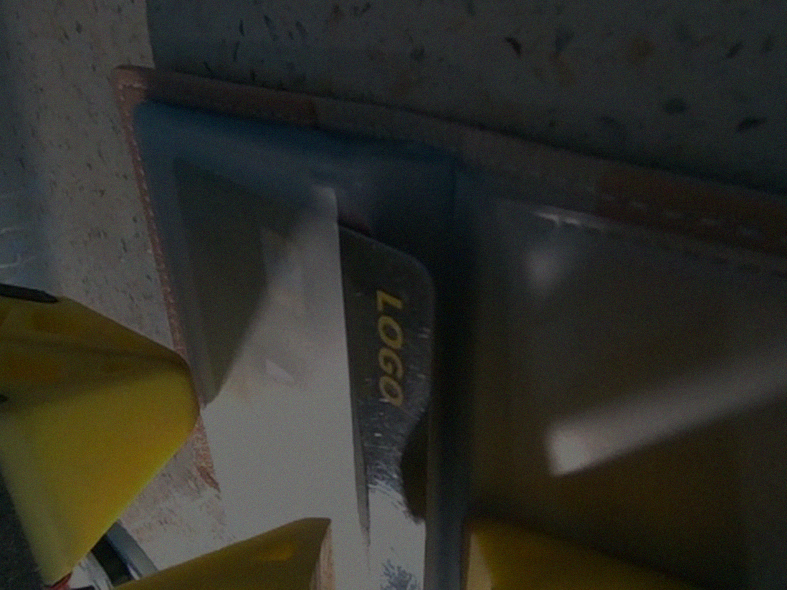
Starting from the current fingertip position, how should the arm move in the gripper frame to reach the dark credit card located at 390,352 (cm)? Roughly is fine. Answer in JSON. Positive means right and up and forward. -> {"right_cm": 0, "up_cm": 3, "forward_cm": 0}
